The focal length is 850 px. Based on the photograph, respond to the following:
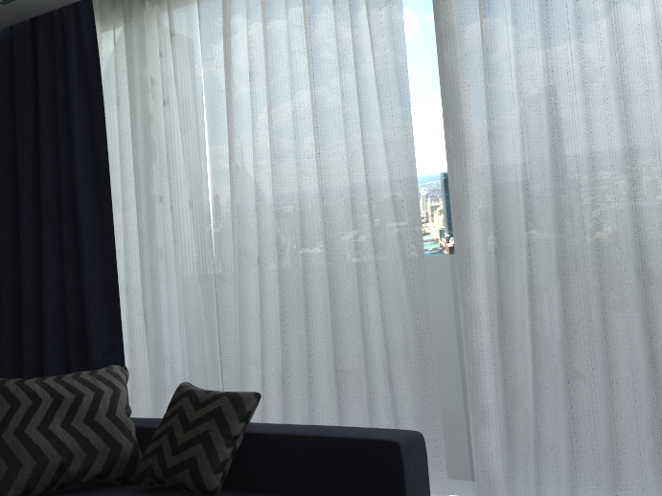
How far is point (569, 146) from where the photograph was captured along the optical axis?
118 inches

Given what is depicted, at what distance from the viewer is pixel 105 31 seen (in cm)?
438

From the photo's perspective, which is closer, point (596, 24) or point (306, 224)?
point (596, 24)

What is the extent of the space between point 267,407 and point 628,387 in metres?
1.60

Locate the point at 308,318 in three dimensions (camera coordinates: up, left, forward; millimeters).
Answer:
(-303, 95, 3683)

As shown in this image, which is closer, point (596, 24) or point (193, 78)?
point (596, 24)

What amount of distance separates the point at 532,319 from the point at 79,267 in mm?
2486

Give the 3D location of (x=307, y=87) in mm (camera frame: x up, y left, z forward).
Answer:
(714, 107, 3730)

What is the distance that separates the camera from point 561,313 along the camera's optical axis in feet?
9.84

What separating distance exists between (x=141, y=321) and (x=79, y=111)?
3.76ft

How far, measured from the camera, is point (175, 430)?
307 cm

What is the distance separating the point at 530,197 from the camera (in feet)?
10.1

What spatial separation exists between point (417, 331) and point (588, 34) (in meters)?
1.30

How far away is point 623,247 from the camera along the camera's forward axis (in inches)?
116

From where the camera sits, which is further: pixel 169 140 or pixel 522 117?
pixel 169 140

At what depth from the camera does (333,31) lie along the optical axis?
12.0 feet

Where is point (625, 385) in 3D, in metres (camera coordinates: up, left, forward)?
(-0.47, -1.01, 2.93)

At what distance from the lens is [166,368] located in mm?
4210

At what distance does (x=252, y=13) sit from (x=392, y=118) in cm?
91

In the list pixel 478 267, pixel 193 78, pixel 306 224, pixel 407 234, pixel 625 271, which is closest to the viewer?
pixel 625 271

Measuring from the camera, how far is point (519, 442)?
3127 millimetres

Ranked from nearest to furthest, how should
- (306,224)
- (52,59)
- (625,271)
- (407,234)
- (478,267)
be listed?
(625,271) → (478,267) → (407,234) → (306,224) → (52,59)

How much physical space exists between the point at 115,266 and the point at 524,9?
2.37 metres
